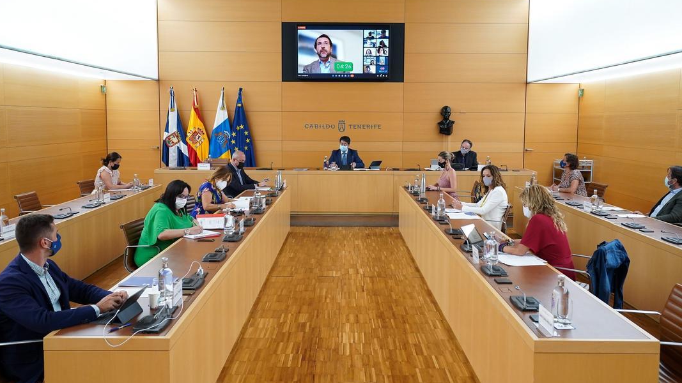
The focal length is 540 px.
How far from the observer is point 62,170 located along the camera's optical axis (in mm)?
9722

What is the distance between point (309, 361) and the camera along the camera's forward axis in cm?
421

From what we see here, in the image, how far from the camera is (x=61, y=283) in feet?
10.2

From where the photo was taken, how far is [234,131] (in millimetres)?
10742

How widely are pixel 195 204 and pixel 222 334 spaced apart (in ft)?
12.7

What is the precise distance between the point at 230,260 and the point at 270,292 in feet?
6.14

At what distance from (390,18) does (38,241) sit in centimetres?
894

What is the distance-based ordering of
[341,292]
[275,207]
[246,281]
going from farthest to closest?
[275,207], [341,292], [246,281]

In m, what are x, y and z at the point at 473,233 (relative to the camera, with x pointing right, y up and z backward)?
(1.09, -0.35, -4.46)

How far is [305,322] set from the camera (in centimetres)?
504

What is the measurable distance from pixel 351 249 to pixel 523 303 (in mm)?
5062

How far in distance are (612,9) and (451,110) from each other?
3.68m

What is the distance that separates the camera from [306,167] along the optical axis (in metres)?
11.0

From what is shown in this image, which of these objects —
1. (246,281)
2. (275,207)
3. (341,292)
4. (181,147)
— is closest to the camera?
(246,281)

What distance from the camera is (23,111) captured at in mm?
8582

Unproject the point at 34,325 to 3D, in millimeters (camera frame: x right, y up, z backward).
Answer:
(-1503, -659, -2668)

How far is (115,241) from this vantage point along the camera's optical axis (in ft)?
23.9

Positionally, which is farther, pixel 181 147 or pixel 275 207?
pixel 181 147

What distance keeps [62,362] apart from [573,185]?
292 inches

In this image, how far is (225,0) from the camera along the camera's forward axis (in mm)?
10606

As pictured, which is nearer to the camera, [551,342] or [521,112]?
[551,342]

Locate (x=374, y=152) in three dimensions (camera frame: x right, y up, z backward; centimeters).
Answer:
(68, 79, -1105)

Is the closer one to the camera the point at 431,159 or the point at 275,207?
the point at 275,207
